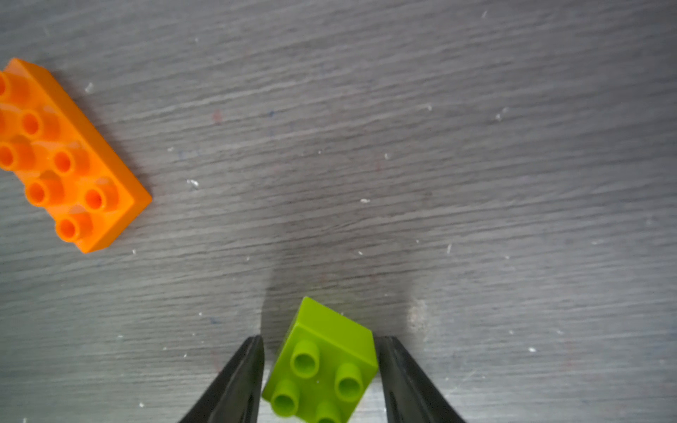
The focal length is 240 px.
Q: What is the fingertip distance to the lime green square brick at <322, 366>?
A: Estimated at 13mm.
